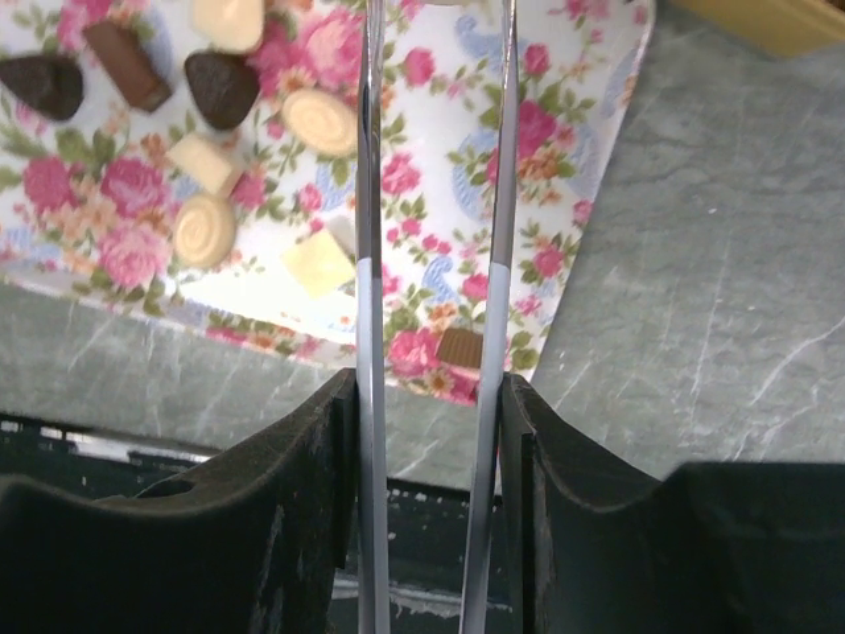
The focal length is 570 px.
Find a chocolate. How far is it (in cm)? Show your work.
Location: (44, 79)
Opposite edges: (25, 104), (57, 54)
Apparent size = sqrt((57 - 25)^2 + (104 - 54)^2) = 59 px
Actual size ≈ 2.7 cm
Distance from the camera = focal length * actual size / apparent size = 570 * 2.7 / 59 = 26.1 cm
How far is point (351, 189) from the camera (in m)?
0.274
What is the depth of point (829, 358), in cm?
30.7
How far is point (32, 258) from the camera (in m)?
0.280
